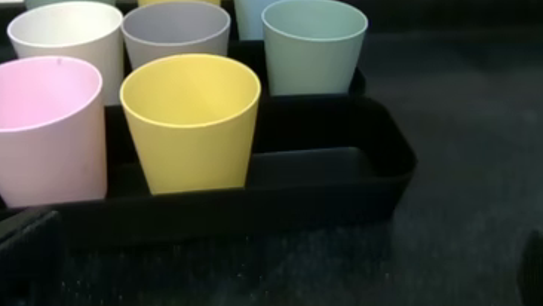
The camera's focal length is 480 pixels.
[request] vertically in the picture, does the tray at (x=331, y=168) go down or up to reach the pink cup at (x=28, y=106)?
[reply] up
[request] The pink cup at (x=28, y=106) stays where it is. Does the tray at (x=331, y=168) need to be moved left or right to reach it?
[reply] left
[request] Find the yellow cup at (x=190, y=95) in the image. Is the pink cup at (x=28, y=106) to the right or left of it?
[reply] left
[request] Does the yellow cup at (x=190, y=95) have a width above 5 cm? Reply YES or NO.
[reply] YES
